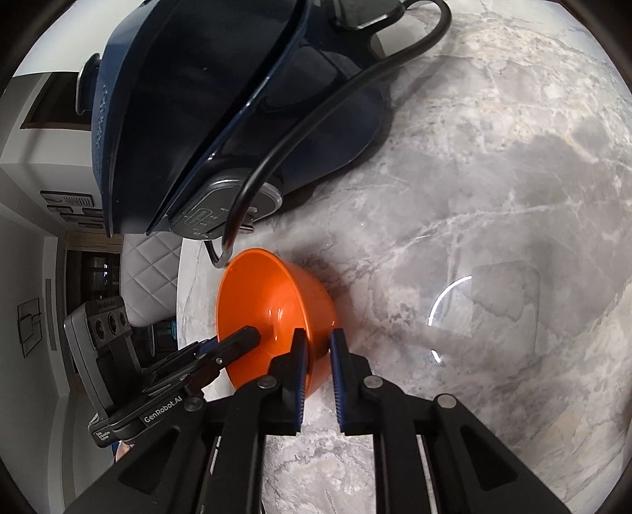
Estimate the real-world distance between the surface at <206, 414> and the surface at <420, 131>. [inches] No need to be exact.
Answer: Approximately 7 inches.
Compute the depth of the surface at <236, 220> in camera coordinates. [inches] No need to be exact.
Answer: It's roughly 4 inches from the lens.
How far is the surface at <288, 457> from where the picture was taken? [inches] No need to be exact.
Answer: Estimated at 7 inches.
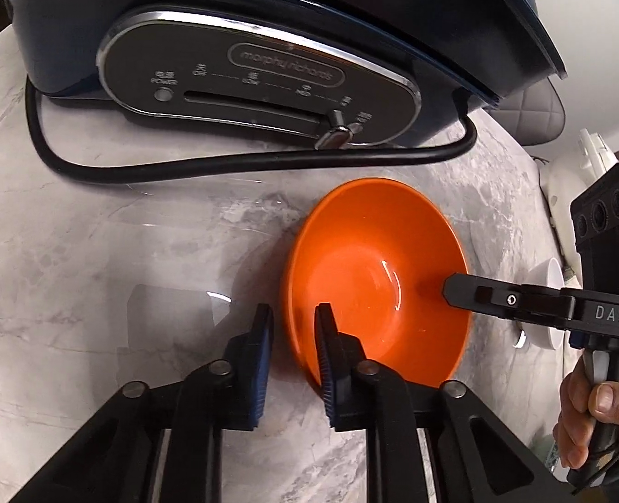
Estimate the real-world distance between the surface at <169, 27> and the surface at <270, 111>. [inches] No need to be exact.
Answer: Approximately 3 inches.
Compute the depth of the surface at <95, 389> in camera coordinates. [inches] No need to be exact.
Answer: It's roughly 4 inches from the lens.
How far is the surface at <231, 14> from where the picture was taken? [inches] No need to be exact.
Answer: Estimated at 3 inches.
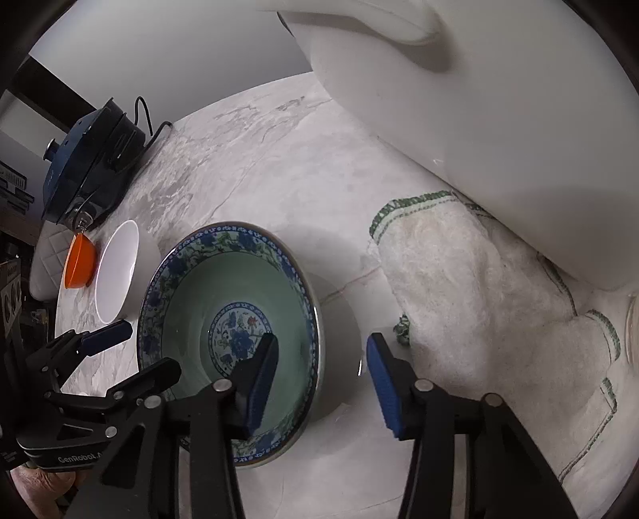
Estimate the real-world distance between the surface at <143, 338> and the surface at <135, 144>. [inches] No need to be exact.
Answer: Approximately 16 inches.
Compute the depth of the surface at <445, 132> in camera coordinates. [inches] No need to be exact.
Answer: It's roughly 3 inches from the lens.
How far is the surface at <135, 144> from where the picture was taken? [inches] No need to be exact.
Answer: Estimated at 12 inches.
